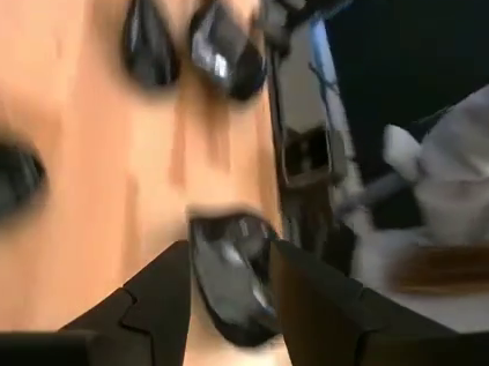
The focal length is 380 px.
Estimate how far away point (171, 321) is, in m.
0.07
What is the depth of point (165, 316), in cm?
6.7
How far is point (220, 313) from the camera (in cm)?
21.1
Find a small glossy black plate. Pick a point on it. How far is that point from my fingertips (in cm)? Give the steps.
Where the fingertips would meet: pixel (233, 259), depth ≈ 11.0 cm
Small glossy black plate: pixel (230, 276), depth ≈ 22.5 cm
Ahead = object depth − fingertip depth = 22.5 − 11.0 = 11.5 cm
Right of the fingertips ≈ 0.9 cm
Down from the fingertips ≈ 3.0 cm
Distance = √(ahead² + right² + down²) = √(11.5² + 0.9² + 3.0²) = 11.9 cm
